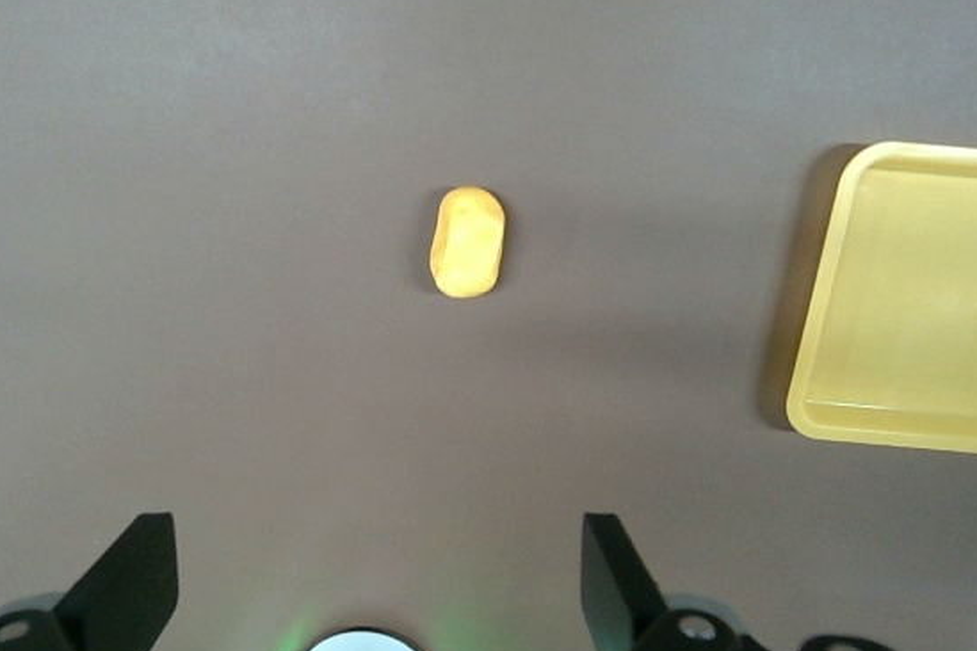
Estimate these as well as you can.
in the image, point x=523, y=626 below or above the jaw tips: Below.
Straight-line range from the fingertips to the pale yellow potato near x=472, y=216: 0.409 meters.
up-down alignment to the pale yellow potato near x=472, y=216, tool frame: Up by 0.094 meters.
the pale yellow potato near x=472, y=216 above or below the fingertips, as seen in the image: Above.
